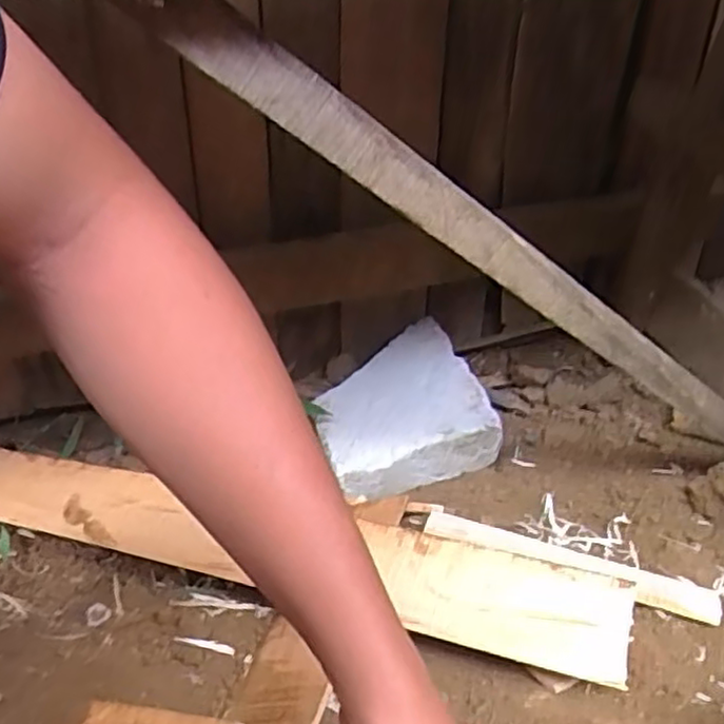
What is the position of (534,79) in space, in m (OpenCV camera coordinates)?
(0.206, -0.336, 0.888)

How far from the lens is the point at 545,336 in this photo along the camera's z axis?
1.037 meters

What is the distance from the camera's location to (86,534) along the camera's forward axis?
0.697 meters

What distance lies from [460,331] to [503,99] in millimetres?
358

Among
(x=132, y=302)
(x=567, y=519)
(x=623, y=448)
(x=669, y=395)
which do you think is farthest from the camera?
(x=623, y=448)

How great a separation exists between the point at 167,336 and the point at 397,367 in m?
0.623

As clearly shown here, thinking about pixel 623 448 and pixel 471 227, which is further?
pixel 623 448

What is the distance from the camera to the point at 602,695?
22.05 inches

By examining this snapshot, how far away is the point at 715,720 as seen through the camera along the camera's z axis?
543mm

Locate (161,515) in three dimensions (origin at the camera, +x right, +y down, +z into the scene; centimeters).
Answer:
(-19.7, 15.2, 70.5)

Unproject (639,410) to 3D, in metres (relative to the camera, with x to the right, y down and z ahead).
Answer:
(0.360, 0.064, 0.937)

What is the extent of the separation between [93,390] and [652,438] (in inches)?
29.35

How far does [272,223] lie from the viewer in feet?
2.924

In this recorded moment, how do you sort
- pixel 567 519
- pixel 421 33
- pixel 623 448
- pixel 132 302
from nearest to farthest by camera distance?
pixel 132 302, pixel 421 33, pixel 567 519, pixel 623 448

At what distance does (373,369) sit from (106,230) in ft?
2.096

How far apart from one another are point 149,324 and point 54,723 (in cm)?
43.6

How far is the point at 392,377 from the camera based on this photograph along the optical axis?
0.897 metres

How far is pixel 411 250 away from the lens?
2.844 feet

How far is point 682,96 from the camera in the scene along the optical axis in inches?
31.98

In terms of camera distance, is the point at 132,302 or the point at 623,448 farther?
the point at 623,448

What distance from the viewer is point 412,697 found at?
29.8 centimetres

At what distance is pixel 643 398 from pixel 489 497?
294 mm

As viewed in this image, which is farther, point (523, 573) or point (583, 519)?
point (583, 519)
